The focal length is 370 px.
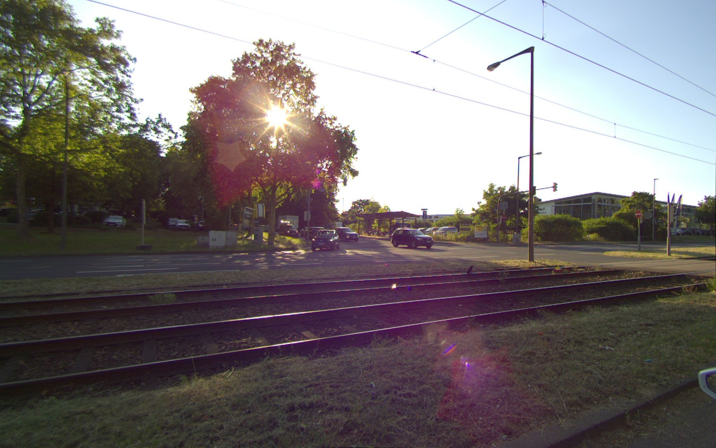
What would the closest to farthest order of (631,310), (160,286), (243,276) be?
(631,310), (160,286), (243,276)

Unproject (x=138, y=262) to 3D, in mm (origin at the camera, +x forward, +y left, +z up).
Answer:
(15284, 9250, -1441)

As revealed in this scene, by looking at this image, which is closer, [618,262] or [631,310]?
[631,310]

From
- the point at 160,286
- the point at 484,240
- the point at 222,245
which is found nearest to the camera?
the point at 160,286

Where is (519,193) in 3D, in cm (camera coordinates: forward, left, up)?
(4482, -1934, 395)

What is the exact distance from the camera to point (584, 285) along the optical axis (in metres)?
10.5

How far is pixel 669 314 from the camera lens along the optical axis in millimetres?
6023

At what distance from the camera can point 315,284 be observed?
9.93 m

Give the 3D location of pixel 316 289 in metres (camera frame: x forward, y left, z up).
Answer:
(9.46, 1.14, -1.56)

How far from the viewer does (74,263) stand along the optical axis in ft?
49.3

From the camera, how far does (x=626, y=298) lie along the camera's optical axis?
851 cm

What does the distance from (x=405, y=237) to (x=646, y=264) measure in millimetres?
17897

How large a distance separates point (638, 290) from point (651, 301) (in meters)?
1.83

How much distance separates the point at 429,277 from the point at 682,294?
619cm

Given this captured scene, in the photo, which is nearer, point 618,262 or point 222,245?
point 618,262

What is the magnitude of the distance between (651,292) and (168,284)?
39.4 feet

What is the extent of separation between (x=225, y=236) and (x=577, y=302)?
24.4 m

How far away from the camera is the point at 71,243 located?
23706 millimetres

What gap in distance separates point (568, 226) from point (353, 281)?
51066mm

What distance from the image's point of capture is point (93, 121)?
75.6ft

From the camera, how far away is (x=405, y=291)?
9.06m

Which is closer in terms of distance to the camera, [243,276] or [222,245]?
[243,276]

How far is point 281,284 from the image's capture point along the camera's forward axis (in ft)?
31.2
